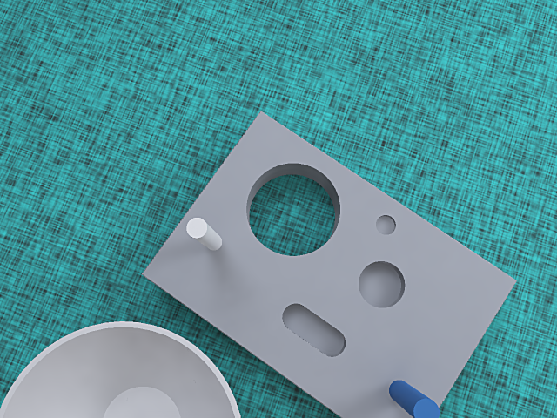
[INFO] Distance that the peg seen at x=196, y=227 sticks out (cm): 6
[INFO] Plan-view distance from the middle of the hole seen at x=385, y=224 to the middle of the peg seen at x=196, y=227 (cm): 10
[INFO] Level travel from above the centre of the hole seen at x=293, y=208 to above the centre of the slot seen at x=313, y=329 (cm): 7
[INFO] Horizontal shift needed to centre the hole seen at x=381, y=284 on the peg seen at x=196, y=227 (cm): 10
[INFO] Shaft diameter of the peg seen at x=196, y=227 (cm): 1
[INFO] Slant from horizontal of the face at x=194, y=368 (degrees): 53
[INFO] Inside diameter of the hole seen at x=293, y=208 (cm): 5
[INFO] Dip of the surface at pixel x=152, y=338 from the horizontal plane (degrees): 56
